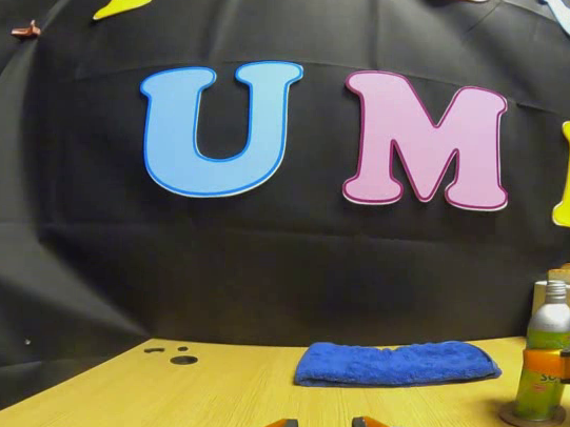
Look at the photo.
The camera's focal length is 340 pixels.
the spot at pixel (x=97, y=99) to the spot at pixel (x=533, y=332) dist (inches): 37.0
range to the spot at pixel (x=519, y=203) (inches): 25.1
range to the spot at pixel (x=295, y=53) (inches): 26.5
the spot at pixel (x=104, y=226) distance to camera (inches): 26.1
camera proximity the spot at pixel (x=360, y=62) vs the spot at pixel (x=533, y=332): spot at pixel (x=533, y=332)
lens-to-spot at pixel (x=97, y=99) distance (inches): 26.3
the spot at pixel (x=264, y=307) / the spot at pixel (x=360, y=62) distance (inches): 25.2
